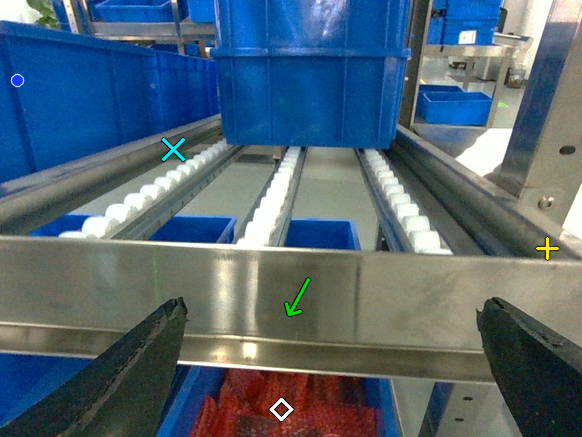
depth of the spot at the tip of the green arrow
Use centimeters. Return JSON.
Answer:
{"value_cm": 24.3}
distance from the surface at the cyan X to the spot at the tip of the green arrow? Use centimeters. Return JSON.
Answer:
{"value_cm": 52.0}
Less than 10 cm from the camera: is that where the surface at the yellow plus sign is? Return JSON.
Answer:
{"value": false}
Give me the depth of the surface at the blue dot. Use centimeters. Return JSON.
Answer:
{"value_cm": 39.6}
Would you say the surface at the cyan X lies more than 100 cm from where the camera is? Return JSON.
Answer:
{"value": false}
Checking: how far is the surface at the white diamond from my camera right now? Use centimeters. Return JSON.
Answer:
{"value_cm": 66.0}
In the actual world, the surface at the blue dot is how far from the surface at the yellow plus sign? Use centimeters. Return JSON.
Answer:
{"value_cm": 52.7}
